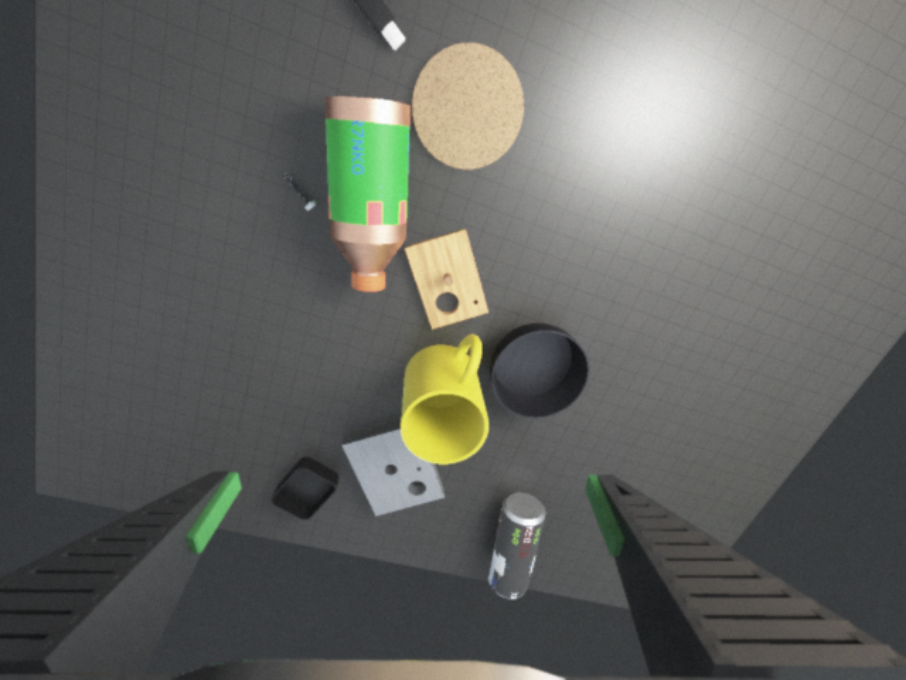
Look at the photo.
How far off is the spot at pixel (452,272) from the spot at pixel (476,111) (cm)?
14.3
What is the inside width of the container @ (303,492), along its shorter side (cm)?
5.1
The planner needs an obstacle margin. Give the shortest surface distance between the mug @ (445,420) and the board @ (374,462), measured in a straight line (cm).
1.8
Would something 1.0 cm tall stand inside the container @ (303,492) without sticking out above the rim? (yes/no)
yes
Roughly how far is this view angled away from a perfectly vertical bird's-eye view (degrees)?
24
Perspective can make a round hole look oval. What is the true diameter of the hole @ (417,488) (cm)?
2.2
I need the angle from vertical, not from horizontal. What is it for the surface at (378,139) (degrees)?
70
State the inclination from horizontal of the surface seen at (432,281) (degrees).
0
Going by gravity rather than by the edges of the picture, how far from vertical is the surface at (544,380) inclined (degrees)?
90
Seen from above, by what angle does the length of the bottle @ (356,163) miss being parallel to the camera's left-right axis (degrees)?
86
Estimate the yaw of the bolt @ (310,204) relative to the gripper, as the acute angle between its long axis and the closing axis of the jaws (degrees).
52
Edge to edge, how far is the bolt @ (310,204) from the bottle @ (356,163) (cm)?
2.1
